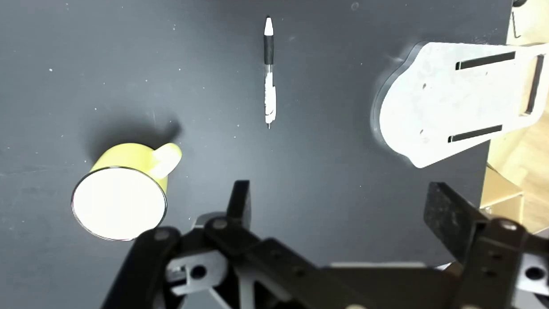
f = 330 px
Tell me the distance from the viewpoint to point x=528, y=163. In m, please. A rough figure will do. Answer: about 1.76 m
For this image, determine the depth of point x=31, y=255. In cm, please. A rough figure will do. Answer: about 45 cm
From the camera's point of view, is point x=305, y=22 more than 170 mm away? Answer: yes
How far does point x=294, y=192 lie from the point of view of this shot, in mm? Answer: about 505 mm
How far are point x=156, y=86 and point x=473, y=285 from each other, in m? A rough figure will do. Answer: about 0.39 m
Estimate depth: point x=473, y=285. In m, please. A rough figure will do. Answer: about 0.08 m
